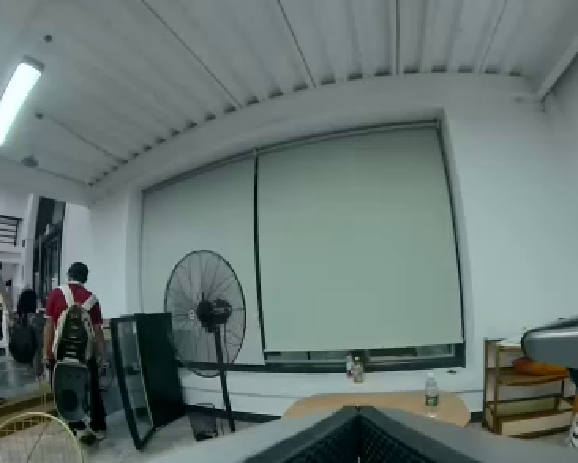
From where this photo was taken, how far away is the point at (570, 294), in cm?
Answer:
96.0
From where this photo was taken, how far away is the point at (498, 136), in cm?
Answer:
151.1
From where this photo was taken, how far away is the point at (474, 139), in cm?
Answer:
158.4
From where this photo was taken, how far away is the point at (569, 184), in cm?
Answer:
116.1
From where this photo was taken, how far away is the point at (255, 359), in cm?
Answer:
206.6
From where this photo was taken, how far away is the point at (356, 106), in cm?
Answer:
202.3
